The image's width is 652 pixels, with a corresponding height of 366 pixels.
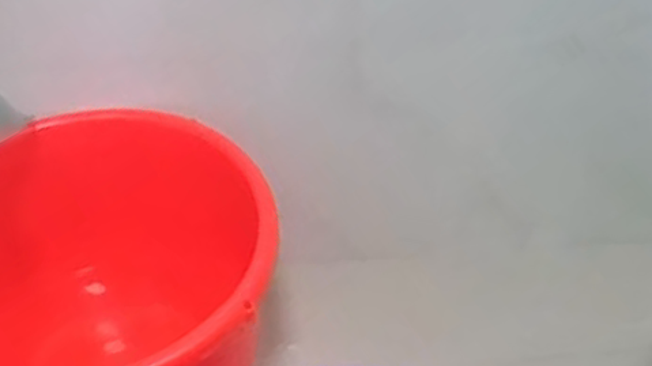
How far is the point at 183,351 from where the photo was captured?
2.516ft

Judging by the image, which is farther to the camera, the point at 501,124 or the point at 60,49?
the point at 501,124

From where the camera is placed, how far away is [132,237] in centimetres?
103.9

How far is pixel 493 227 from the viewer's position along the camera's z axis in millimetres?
1224

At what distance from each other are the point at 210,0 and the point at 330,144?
26.2 centimetres

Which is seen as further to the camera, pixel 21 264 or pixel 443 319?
pixel 443 319

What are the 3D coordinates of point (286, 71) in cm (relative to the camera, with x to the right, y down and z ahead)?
(-5.3, -14.9, 107.1)

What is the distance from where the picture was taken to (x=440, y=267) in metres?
1.197

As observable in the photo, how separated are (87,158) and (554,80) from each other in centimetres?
65.8

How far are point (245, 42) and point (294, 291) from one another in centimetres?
37.9

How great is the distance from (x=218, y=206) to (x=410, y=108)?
312 mm

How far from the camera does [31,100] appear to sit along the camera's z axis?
1.013 m

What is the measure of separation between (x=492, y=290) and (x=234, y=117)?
1.513ft

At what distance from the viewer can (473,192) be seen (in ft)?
4.009

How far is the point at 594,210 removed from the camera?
120.7 centimetres

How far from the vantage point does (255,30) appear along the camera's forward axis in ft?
3.414

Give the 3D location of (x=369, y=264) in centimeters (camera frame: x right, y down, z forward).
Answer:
(6.4, 12.2, 119.8)

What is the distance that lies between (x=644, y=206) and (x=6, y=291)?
35.83 inches

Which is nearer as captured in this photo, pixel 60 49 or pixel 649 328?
pixel 60 49

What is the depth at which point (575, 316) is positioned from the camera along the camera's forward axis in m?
1.207

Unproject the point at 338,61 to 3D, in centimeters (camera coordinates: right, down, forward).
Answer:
(1.5, -16.0, 106.8)
